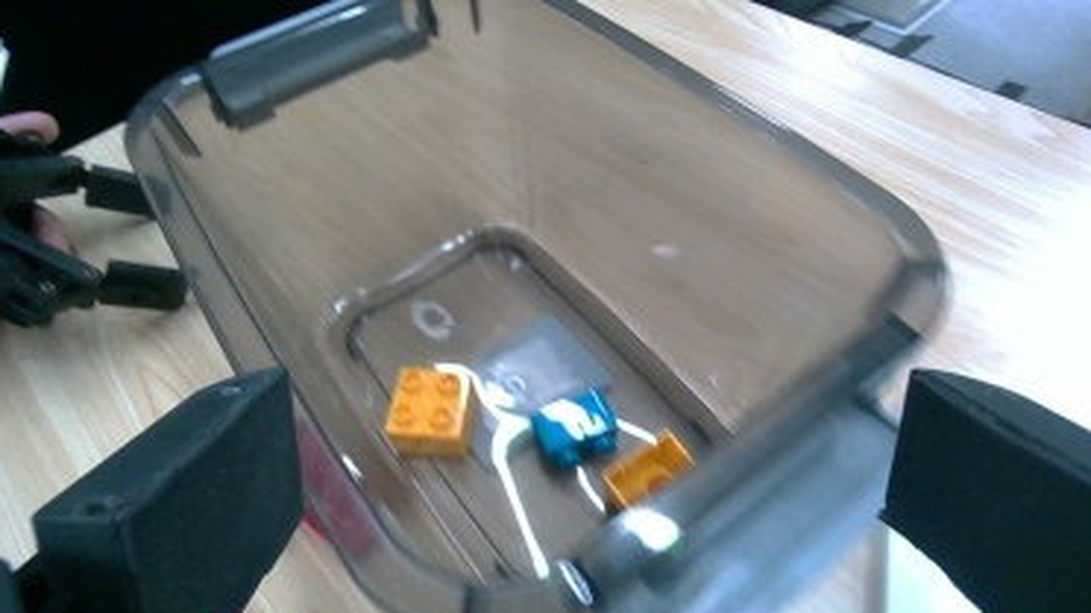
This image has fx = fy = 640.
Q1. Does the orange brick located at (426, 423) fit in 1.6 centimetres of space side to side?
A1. No

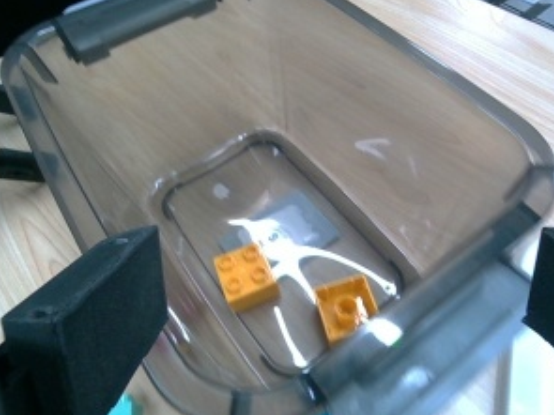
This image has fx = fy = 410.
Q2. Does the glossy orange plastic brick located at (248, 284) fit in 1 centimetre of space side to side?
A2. No

